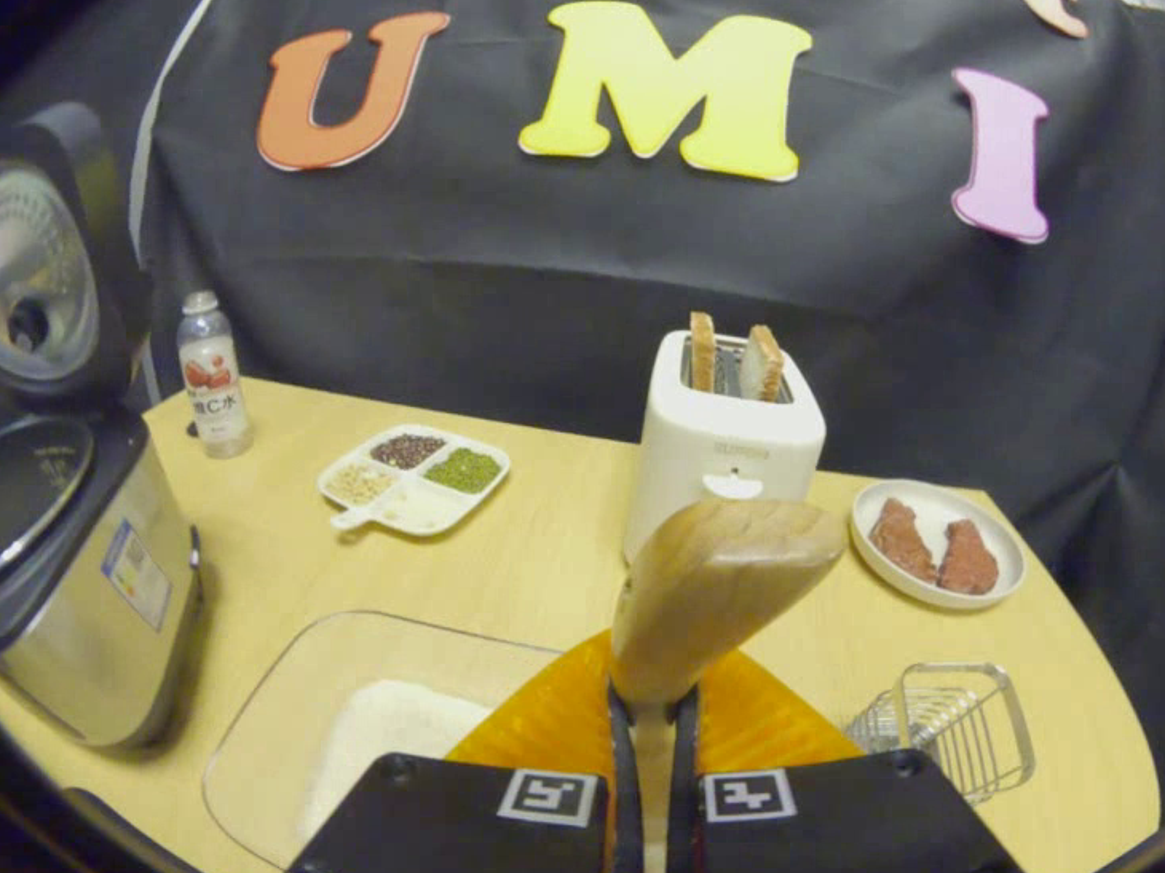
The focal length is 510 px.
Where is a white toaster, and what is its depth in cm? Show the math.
Position in the image: (725, 447)
Edge pixels: (639, 442), (814, 470)
Size in the image = sqrt((814 - 639)**2 + (470 - 442)**2) = 177 px
Real size ~ 11.7 cm
Distance from the camera = focal length * real size / size in the image = 510 * 11.7 / 177 = 33.7 cm
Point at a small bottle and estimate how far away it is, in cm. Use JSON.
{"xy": [208, 355], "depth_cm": 36.1}
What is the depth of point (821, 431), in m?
0.323
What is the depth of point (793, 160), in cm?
53.8
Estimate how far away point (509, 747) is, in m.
0.080
